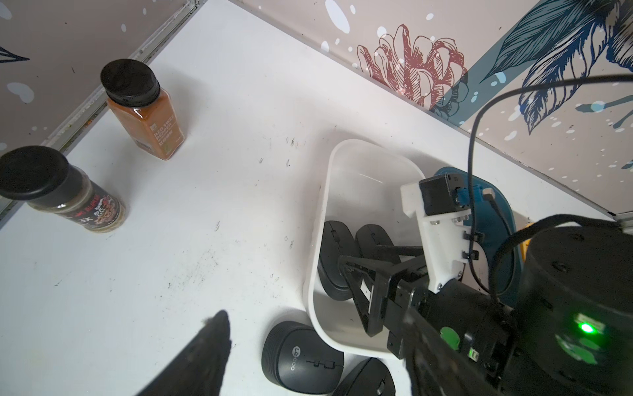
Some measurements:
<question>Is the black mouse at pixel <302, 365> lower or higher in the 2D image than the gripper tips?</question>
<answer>lower</answer>
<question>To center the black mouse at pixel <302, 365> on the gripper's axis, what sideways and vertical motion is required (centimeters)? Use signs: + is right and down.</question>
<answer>[-1.4, 17.2]</answer>
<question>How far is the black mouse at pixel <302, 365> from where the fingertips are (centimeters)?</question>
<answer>18.7</answer>
